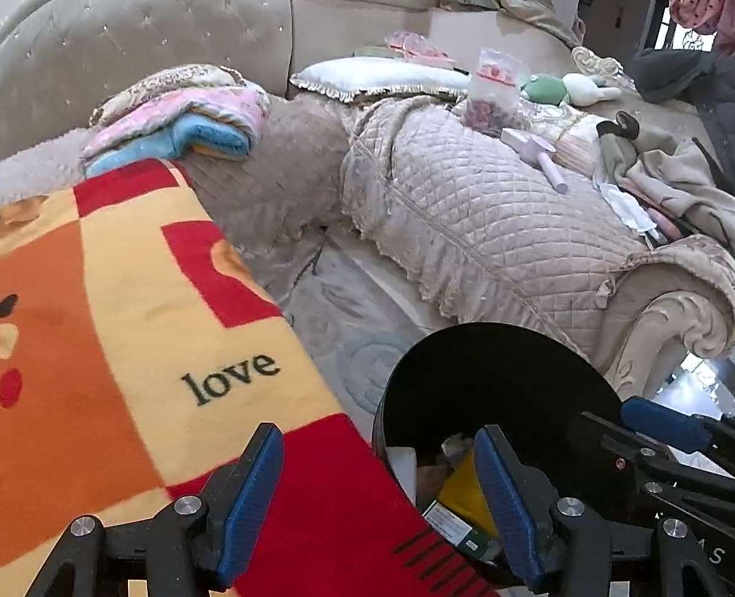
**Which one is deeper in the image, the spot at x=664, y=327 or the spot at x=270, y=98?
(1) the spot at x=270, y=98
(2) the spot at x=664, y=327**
1

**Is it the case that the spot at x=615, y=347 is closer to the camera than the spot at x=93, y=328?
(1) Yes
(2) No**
2

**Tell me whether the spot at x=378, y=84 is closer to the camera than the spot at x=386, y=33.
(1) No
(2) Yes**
2

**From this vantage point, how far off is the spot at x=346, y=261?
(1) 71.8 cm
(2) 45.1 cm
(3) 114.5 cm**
3

